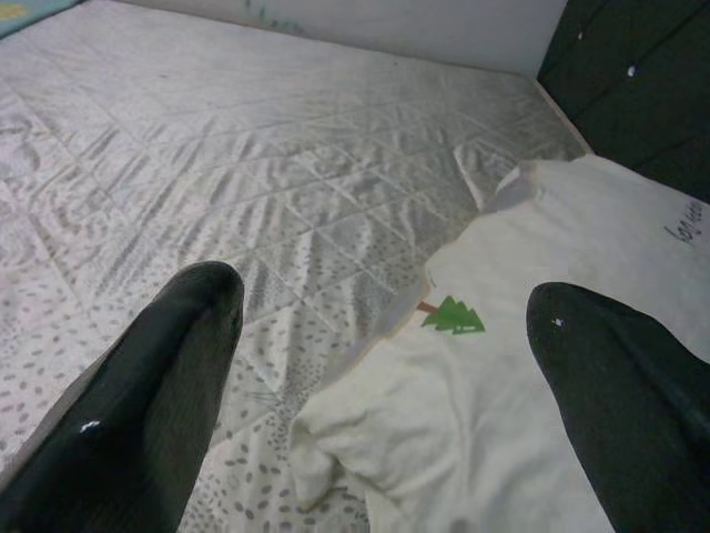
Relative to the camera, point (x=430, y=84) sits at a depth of 107.7cm.
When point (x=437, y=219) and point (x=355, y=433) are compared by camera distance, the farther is point (x=437, y=219).
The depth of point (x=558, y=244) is 39.5cm.
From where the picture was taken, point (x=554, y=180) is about 51.3cm away.
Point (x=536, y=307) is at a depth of 10.0cm.
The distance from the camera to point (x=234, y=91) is 87.0cm.
